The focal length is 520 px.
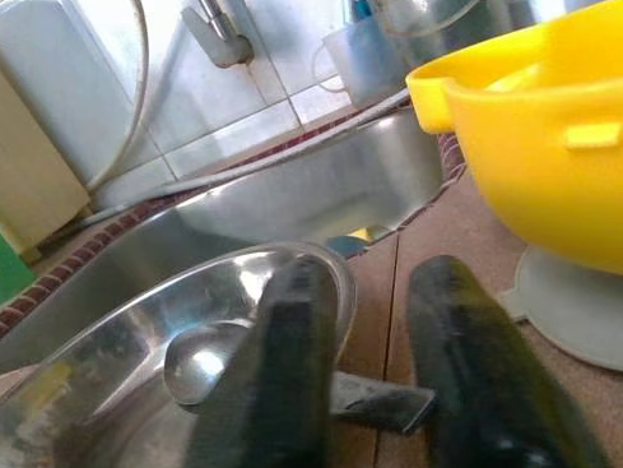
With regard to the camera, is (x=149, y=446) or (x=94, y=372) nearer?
(x=149, y=446)

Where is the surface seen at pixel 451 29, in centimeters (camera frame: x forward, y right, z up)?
(44.7, 12.3, 17.8)

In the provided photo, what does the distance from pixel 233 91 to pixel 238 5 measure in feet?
0.316

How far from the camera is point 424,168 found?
1.670ft

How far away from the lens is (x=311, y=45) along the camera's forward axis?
1.948ft

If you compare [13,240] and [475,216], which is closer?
[475,216]

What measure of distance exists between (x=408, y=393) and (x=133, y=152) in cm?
68.4

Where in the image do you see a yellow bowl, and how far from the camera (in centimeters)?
(604,140), 8.4 centimeters

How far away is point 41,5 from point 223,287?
23.14 inches

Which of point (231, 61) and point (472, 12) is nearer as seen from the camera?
point (472, 12)

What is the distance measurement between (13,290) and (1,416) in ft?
1.229

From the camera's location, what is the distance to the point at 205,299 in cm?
21.8

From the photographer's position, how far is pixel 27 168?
628 millimetres

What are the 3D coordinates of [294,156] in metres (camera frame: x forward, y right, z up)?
(0.555, -0.017, 0.083)

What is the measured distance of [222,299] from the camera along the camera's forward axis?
214mm

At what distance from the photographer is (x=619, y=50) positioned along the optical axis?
0.159m

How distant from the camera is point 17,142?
2.067 feet

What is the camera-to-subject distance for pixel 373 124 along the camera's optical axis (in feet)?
1.707
